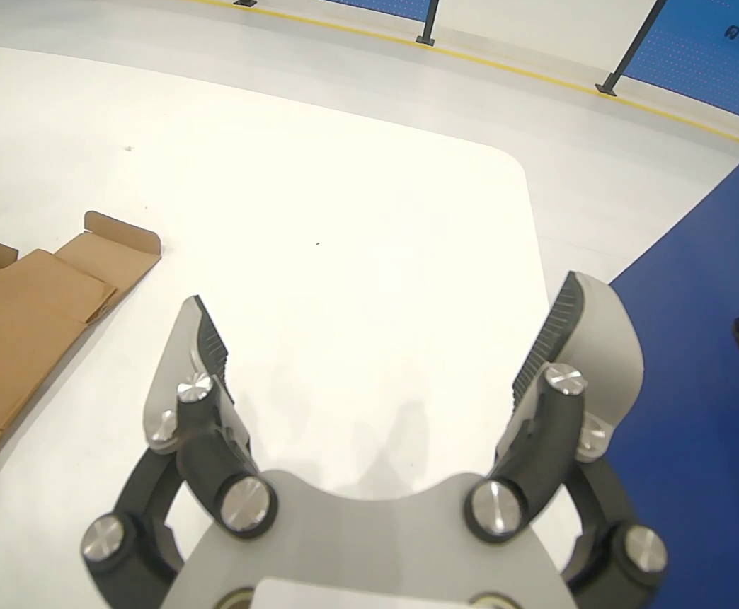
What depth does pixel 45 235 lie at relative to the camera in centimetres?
28.5

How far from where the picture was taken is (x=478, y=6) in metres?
2.291

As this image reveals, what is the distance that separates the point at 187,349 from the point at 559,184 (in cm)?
209.8

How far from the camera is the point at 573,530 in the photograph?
225 millimetres

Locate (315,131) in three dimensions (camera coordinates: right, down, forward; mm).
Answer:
(-67, -228, 430)

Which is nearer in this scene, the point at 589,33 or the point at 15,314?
the point at 15,314

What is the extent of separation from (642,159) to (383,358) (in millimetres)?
2642

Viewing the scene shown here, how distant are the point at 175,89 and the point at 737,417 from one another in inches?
26.79

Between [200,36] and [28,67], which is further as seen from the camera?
[200,36]

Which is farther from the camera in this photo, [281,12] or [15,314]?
[281,12]

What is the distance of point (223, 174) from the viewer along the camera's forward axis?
0.362 metres

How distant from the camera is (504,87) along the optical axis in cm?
234.3

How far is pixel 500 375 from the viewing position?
0.917ft

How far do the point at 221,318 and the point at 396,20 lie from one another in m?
3.271

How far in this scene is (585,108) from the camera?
232.0 centimetres

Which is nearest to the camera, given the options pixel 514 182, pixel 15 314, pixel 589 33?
pixel 15 314

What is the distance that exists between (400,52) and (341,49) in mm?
466

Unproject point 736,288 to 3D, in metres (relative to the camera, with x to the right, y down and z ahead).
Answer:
(0.277, -0.011, 0.243)

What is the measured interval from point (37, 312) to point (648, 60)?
134.88 inches

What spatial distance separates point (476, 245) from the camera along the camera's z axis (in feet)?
1.171

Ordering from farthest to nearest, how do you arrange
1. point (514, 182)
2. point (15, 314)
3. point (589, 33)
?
1. point (589, 33)
2. point (514, 182)
3. point (15, 314)

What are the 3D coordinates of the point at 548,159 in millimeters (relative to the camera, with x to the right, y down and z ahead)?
(1052, -835, 1896)

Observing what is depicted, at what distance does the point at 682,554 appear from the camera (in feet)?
0.735
